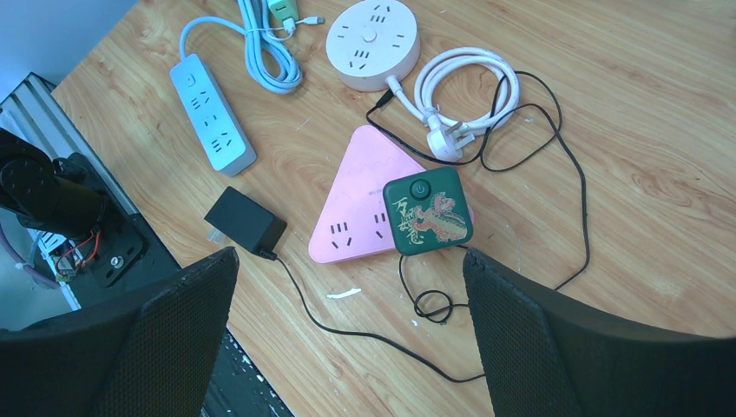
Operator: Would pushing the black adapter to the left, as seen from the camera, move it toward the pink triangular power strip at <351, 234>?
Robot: no
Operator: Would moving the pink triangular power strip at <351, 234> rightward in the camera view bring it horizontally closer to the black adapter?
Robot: no
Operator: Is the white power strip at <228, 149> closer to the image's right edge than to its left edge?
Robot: no
